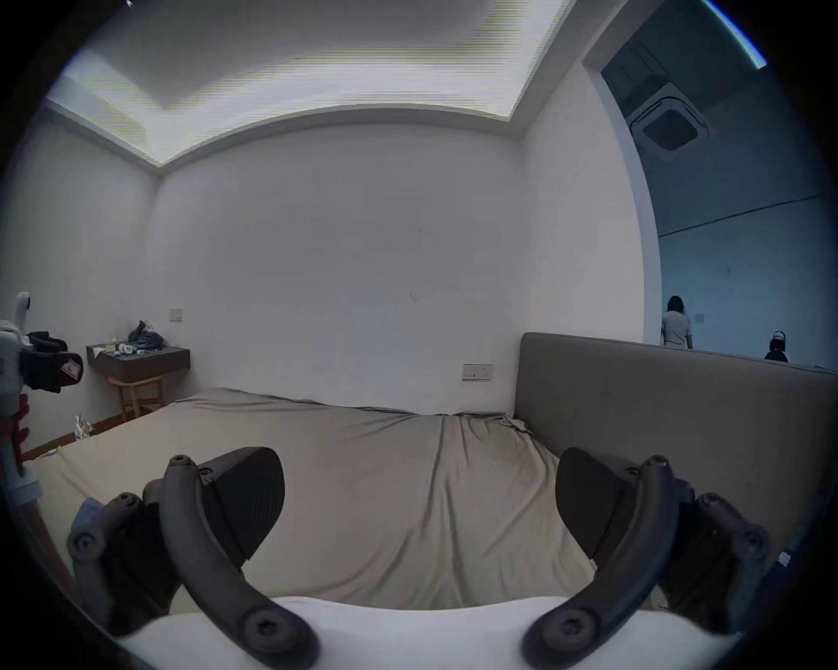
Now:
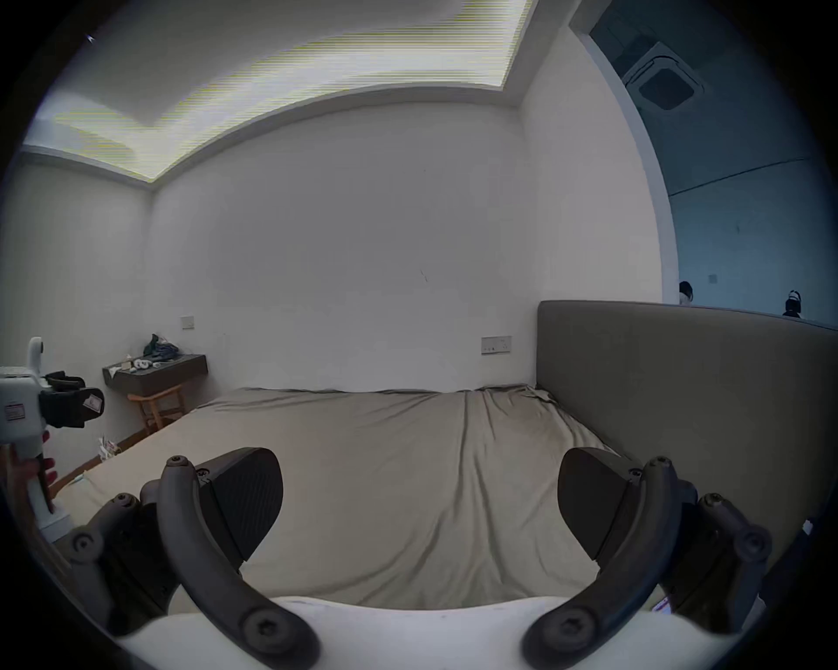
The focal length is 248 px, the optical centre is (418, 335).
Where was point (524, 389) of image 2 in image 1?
[502, 418]
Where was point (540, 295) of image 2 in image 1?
[523, 327]
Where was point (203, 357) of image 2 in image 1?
[187, 352]
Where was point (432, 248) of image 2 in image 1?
[424, 272]
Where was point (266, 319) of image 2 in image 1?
[254, 322]
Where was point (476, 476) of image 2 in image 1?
[446, 499]
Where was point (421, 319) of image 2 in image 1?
[406, 340]
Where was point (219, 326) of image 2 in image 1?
[206, 323]
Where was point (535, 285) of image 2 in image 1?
[521, 317]
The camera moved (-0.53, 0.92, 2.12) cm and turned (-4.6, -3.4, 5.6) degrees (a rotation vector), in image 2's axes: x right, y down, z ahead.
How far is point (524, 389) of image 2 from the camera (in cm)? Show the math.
Match in image 1: (502, 418)
Lens distortion: small
Without the rotation = (502, 418) rotated by (4.6, 3.4, -5.6) degrees = (523, 389)
Shift in x = 523 - 524 = -1 px, too small to triangulate
Estimated depth ≈ 131.0 cm
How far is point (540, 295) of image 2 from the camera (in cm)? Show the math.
Match in image 1: (523, 327)
Lens distortion: too large to triangulate
Estimated depth ≈ 131.2 cm
